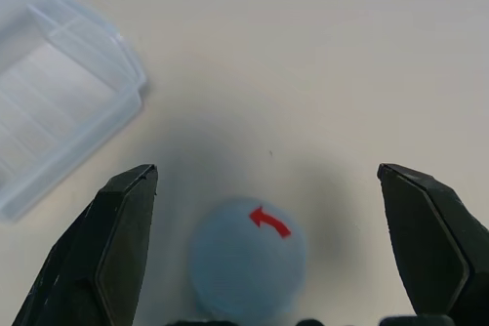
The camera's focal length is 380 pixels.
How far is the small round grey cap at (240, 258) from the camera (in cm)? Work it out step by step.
Physical span ≈ 5.3 cm
Edges: (191, 239), (302, 283)
Apparent span = sqrt((302 - 191)^2 + (283 - 239)^2) = 119 px
Distance = focal length * physical span / apparent span = 380 * 5.3 / 119 = 16.9 cm
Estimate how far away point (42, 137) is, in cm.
20.9
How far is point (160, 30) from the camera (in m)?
0.25
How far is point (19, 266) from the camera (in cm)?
17.1
